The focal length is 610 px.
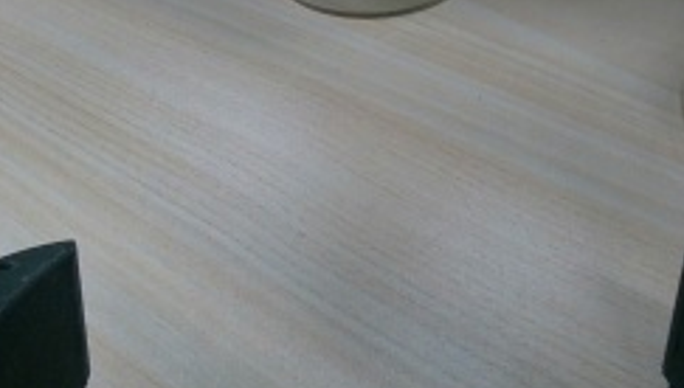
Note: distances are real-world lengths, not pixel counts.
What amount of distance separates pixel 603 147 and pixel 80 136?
12.6cm

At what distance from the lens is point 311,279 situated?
0.125m

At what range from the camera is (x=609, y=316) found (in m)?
0.117

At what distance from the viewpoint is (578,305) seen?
0.388ft

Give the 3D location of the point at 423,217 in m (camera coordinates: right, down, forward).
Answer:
(0.017, 0.005, 0.133)

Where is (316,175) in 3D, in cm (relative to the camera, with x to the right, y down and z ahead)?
(-0.6, -0.4, 14.1)

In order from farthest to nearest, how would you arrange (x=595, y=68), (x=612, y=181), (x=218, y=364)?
(x=595, y=68)
(x=612, y=181)
(x=218, y=364)

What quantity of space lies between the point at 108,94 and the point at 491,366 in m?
0.118

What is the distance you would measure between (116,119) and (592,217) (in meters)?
0.116

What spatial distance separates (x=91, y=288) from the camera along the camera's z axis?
126 mm

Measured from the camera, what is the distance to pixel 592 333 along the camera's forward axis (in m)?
0.115

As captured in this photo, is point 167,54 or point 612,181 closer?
point 612,181

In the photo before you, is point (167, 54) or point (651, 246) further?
point (167, 54)

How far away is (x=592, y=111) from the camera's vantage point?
149 millimetres

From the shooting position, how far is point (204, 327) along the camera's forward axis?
119 mm

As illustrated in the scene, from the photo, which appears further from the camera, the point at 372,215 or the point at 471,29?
the point at 471,29

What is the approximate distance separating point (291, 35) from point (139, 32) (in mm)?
45

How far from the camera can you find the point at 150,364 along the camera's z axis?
0.378 ft

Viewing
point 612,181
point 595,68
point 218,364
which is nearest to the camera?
point 218,364

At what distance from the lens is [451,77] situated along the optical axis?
0.520 ft

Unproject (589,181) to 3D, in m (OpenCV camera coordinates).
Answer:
(0.054, -0.003, 0.136)

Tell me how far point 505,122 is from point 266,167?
5.8 centimetres
